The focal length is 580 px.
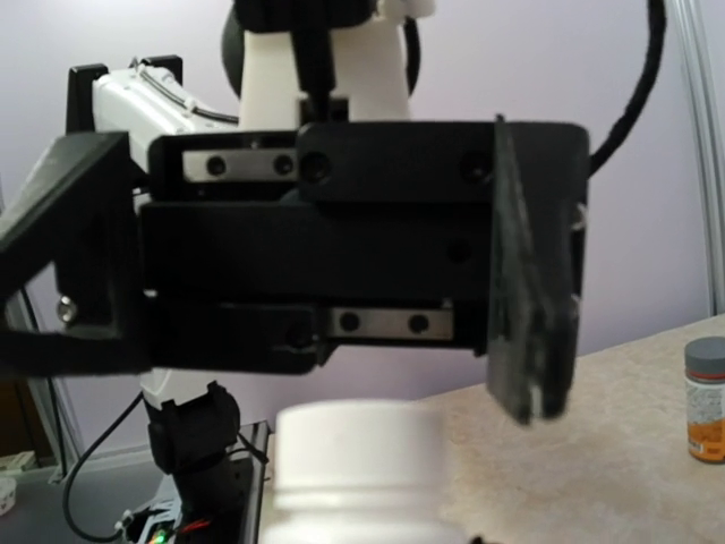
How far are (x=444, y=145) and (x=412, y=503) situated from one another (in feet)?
0.29

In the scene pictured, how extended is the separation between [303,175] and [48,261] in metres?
0.06

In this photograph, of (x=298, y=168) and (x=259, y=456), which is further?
(x=259, y=456)

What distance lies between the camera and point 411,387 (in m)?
0.80

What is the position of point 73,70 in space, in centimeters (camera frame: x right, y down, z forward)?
(-21.9, -15.5, 40.5)

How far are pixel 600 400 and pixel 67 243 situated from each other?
0.65 meters

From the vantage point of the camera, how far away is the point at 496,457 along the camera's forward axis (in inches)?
22.99

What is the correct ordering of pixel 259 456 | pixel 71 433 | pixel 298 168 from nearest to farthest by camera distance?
pixel 298 168
pixel 259 456
pixel 71 433

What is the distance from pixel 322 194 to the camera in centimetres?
14.4

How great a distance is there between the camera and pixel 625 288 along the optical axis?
829 millimetres

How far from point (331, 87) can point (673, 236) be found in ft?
2.72

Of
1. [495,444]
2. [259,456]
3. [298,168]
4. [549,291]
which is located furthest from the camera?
[259,456]

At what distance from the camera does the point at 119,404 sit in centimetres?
77.2

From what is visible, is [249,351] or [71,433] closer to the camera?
[249,351]

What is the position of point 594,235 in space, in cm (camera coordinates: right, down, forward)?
(34.8, -5.5, 81.0)

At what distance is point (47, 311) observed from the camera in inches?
29.59

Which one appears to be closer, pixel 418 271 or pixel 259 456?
pixel 418 271

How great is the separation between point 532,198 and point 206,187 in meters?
0.10

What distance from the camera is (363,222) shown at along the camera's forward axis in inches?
5.97

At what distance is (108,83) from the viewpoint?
1.263ft

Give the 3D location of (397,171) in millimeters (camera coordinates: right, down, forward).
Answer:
(10, -25, 140)

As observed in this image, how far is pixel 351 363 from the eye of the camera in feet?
2.59
